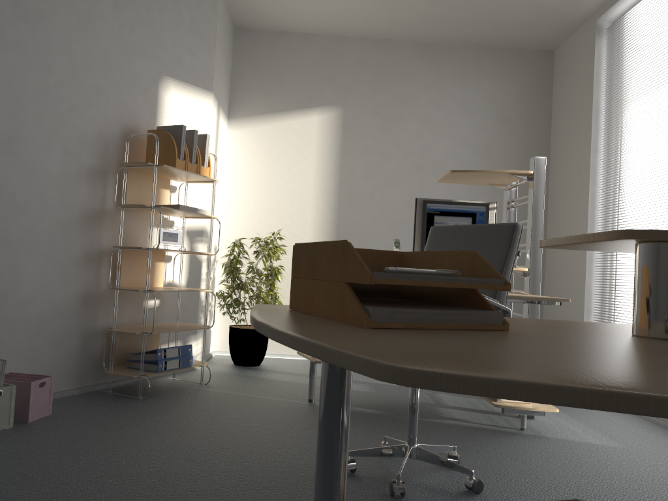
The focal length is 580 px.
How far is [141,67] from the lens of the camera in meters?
3.79

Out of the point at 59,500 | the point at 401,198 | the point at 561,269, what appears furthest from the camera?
the point at 401,198

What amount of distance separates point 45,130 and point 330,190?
8.67ft

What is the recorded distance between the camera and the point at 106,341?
3614 mm

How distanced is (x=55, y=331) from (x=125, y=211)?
0.87 meters

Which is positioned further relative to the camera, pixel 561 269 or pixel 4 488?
pixel 561 269

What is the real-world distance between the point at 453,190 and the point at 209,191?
7.30 feet

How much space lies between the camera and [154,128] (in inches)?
154

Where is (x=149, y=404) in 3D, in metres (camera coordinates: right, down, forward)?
(-1.03, 0.86, 3.24)

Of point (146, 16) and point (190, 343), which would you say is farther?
point (190, 343)

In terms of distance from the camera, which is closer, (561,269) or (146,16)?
(146,16)

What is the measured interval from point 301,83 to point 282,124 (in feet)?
1.40

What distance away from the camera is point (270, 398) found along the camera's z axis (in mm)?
3557

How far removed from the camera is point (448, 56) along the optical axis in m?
5.39

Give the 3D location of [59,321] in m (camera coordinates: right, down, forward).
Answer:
(-1.56, 0.41, 3.29)

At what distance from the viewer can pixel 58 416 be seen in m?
2.90

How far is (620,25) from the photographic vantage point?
438cm

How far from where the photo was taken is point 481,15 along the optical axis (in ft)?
15.7

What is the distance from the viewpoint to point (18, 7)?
299 cm

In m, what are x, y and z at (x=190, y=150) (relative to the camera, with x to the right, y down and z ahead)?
(-0.94, -0.65, 3.77)

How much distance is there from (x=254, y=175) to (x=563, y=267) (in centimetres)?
284

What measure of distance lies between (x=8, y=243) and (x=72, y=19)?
1333mm

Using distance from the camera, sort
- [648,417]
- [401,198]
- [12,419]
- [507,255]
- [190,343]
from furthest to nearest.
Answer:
[401,198]
[190,343]
[648,417]
[12,419]
[507,255]
